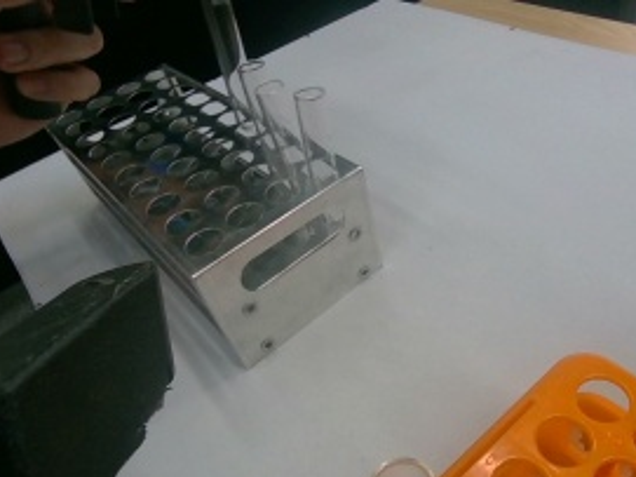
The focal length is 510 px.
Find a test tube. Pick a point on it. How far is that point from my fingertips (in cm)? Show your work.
Where the fingertips would meet: pixel (424, 321), depth ≈ 11.2 cm
Test tube: pixel (310, 97), depth ≈ 23.7 cm
Ahead = object depth − fingertip depth = 23.7 − 11.2 = 12.5 cm
Right of the fingertips ≈ -4.3 cm
Down from the fingertips ≈ -9.5 cm
Straight-line distance = √(ahead² + right² + down²) = √(12.5² + (-4.3)² + (-9.5)²) = 16.3 cm
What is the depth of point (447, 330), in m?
0.27
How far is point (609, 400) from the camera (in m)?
0.18
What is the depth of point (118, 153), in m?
0.31
